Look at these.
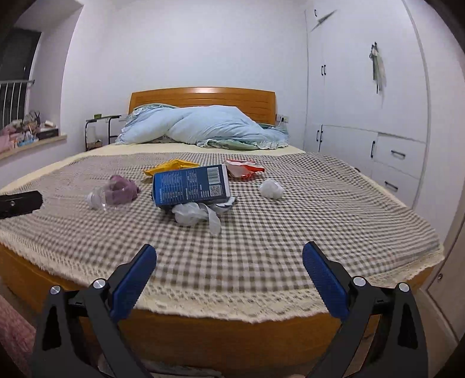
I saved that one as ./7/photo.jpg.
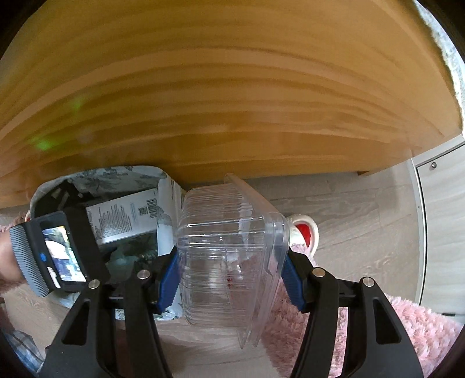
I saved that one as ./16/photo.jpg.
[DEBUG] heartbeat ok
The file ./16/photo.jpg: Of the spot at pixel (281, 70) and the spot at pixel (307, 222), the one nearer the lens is the spot at pixel (281, 70).
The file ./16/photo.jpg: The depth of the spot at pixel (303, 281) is 0.073 metres.
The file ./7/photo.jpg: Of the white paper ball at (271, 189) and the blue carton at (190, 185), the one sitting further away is the white paper ball.
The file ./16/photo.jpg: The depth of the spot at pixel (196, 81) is 0.092 metres.
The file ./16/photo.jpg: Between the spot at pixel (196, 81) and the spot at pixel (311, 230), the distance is 0.411 metres.
